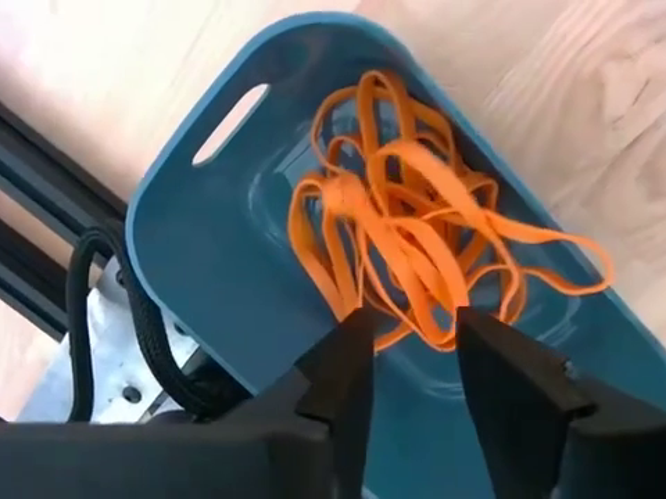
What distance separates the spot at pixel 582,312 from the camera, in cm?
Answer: I'd estimate 16.1 centimeters.
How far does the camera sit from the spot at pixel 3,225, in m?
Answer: I'd estimate 0.222 meters.
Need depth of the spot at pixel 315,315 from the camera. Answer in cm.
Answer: Looks like 18.3 centimeters.
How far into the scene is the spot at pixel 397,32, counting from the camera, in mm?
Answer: Looks like 151 millimeters.
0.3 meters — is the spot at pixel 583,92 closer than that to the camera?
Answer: yes
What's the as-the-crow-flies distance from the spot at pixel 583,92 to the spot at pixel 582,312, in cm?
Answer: Just about 7.9 centimeters.
